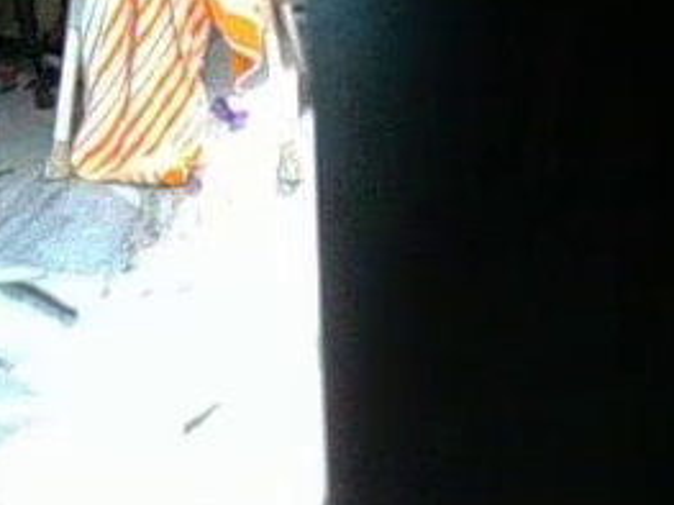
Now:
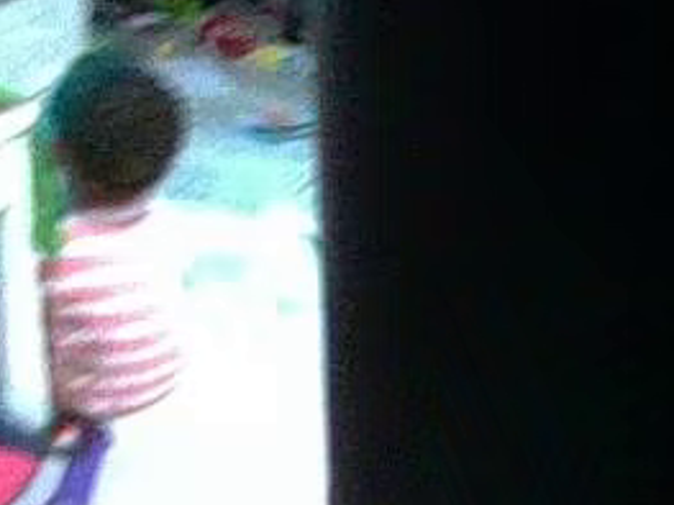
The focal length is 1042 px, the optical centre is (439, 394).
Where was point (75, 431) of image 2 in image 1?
out of view
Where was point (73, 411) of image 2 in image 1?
out of view
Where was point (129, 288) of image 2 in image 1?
out of view
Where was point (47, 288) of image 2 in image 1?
out of view
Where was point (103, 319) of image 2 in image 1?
out of view
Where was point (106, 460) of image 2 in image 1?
out of view
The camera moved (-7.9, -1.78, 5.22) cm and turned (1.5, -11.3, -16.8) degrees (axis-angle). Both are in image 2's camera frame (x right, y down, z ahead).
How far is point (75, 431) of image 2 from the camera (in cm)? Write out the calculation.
Match in image 1: out of view, so can't triangulate
Depth by eye ≈ 128.2 cm
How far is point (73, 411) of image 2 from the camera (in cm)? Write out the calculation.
Match in image 1: out of view, so can't triangulate
Depth by eye ≈ 129.3 cm
